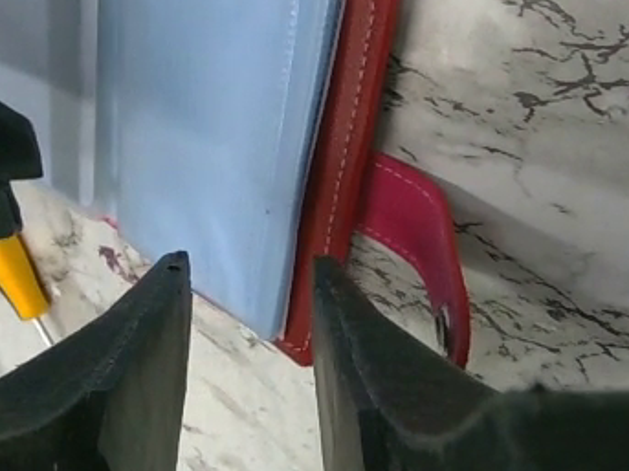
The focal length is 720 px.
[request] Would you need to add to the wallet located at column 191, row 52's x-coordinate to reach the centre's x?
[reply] yes
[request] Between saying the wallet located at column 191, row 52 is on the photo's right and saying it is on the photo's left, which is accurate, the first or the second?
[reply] the second
